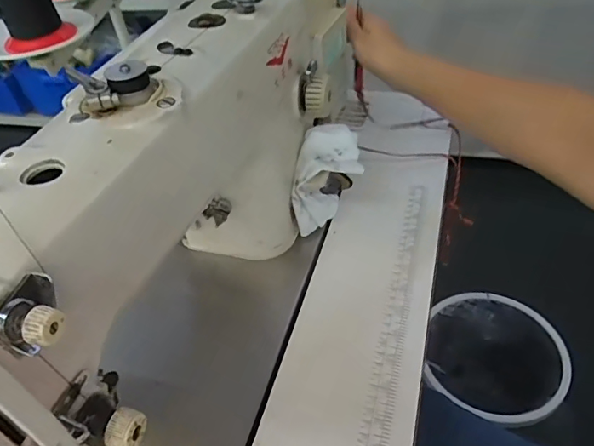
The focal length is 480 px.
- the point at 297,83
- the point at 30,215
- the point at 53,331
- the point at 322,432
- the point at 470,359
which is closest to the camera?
the point at 53,331

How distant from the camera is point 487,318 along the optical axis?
1.013 m

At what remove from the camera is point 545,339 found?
37.97 inches

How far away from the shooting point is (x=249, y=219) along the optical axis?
1.480ft

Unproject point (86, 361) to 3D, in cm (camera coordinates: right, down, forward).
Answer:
(-10.6, 7.0, 24.2)

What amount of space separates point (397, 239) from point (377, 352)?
13.3 centimetres

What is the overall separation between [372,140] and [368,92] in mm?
103

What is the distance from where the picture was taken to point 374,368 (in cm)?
39.2

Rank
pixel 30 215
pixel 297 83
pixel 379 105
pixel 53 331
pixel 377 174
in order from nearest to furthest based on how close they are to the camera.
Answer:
pixel 53 331 < pixel 30 215 < pixel 297 83 < pixel 377 174 < pixel 379 105

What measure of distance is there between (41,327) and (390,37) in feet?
1.430

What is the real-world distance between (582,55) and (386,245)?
132.6 cm

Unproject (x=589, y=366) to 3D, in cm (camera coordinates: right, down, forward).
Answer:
(51.5, 25.3, 84.6)

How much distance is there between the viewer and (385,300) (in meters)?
0.441

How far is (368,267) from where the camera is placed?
0.473 meters

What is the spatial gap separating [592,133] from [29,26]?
494 mm

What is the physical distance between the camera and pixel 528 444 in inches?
21.24

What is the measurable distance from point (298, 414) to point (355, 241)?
0.188m

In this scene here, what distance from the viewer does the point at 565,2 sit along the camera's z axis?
1188 mm

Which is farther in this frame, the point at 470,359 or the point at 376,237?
the point at 470,359

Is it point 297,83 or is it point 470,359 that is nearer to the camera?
point 297,83

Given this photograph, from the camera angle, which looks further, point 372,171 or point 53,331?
point 372,171

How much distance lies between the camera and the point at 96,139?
10.21 inches

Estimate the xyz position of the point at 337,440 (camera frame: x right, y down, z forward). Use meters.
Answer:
(0.030, 0.161, 0.355)
